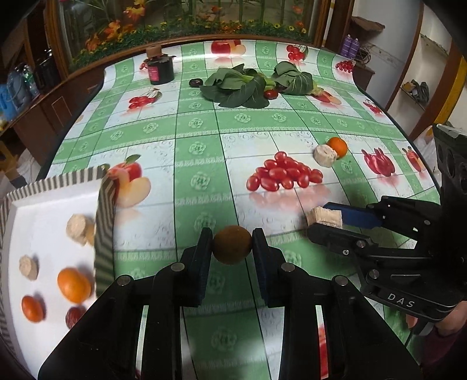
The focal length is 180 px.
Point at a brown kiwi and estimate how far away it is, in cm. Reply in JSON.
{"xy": [232, 245], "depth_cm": 10.7}
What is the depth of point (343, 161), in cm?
21.8
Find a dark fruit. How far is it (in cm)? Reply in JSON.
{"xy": [195, 82], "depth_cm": 29.7}
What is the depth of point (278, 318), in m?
0.117
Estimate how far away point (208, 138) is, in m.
0.223
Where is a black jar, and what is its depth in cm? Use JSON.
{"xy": [160, 70], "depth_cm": 29.4}
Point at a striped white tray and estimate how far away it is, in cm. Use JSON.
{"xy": [104, 205], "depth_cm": 13.7}
